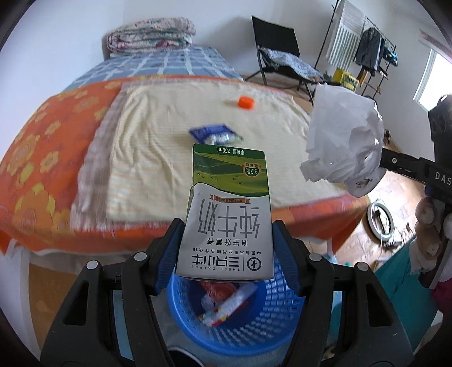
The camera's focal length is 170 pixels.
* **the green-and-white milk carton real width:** 5.6cm
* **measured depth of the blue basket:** 27.1cm
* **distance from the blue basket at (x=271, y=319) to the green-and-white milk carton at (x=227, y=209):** 33.4cm
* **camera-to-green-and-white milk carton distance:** 11.4cm
